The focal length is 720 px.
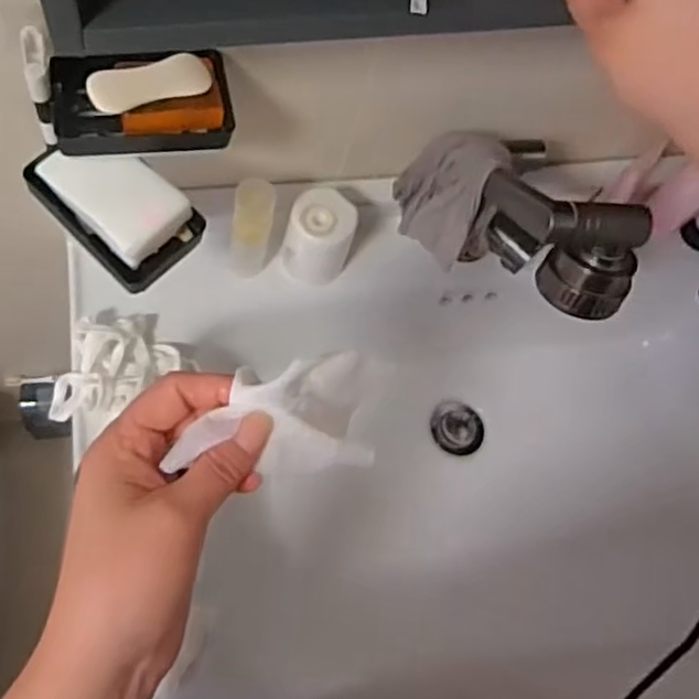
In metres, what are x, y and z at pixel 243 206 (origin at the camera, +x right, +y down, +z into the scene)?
(-0.091, -0.122, 0.591)

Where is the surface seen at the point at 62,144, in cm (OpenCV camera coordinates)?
(-19.6, -14.0, 45.4)

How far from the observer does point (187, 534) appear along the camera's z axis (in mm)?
283

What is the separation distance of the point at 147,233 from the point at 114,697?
0.993 feet

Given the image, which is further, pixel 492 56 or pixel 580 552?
pixel 580 552

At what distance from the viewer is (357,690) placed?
71.7 centimetres

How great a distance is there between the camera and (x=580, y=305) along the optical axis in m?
0.495

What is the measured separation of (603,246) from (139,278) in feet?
1.004

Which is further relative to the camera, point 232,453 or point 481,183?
point 481,183

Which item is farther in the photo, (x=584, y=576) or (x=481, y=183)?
(x=584, y=576)

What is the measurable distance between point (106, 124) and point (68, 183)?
5.1cm

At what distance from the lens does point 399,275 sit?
2.530 feet

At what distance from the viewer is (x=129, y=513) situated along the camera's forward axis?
0.931 feet

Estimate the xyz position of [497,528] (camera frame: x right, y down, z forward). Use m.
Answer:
(0.153, 0.189, 0.838)

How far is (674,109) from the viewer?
0.301 metres

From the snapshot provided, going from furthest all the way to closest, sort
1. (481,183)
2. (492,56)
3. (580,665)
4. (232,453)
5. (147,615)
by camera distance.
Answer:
(580,665) → (492,56) → (481,183) → (232,453) → (147,615)

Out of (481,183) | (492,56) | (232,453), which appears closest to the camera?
(232,453)

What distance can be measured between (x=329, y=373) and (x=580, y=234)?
0.685 feet

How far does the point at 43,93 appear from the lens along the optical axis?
44.1 centimetres

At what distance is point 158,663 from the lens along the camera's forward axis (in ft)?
0.958

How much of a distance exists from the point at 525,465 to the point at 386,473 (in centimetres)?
15.4

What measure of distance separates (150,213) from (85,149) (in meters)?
0.063

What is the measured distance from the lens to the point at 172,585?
282 mm
